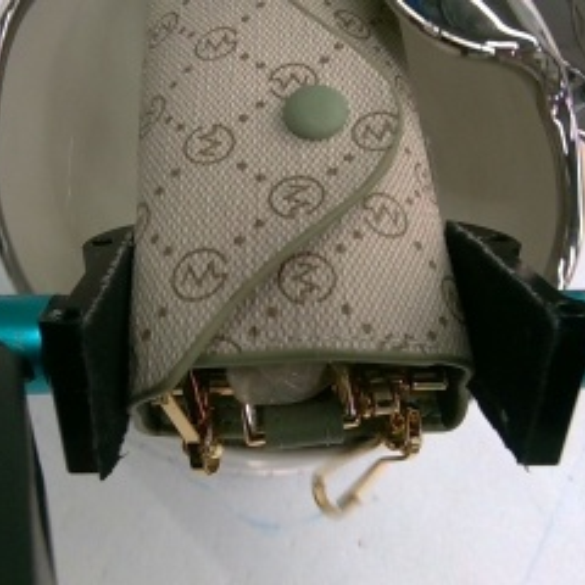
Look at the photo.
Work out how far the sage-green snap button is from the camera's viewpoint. 9.2 cm
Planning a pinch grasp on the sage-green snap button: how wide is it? 1.1 cm
